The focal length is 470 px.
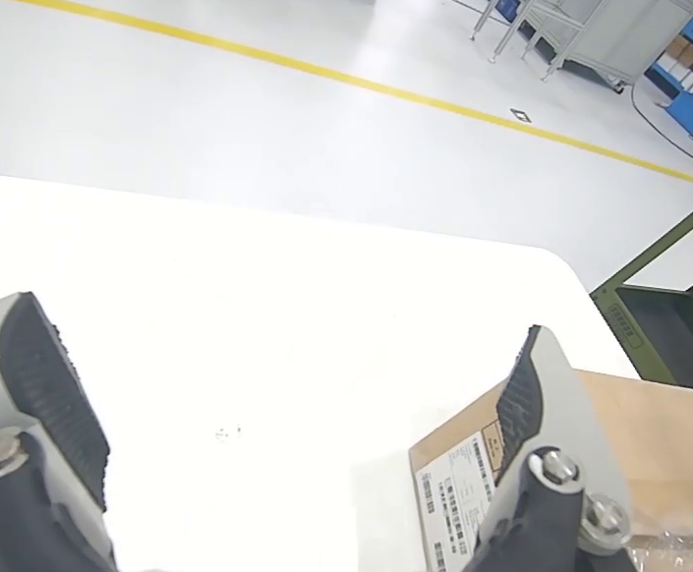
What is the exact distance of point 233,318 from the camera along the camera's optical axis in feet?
1.518

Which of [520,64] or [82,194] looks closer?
[82,194]

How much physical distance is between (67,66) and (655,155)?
4.097 m

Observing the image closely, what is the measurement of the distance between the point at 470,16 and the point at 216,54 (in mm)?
3031

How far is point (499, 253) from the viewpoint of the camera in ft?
2.424

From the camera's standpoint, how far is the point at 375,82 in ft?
8.424

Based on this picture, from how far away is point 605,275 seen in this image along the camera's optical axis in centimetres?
228.9

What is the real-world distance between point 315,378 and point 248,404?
0.076 m

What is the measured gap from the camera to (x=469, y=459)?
1.206 ft

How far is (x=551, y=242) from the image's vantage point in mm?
2273

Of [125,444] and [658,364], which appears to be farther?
[658,364]

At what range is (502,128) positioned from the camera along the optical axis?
2905 mm

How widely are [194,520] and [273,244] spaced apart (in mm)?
317

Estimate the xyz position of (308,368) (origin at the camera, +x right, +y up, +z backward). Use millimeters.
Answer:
(-38, -82, -465)

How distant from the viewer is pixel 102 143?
142.8cm

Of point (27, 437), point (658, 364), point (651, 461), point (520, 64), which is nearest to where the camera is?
point (27, 437)

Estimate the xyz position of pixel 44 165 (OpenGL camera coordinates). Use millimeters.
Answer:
(-872, 353, -1273)

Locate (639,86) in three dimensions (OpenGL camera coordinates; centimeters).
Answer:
(303.1, 206.2, -515.9)

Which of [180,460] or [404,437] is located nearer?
[180,460]

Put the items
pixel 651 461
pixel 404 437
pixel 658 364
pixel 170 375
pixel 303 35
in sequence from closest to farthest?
pixel 651 461, pixel 170 375, pixel 404 437, pixel 658 364, pixel 303 35

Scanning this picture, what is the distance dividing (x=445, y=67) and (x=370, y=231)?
292.0cm

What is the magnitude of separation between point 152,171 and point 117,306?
3.846 ft

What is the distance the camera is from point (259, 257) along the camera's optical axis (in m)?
0.531
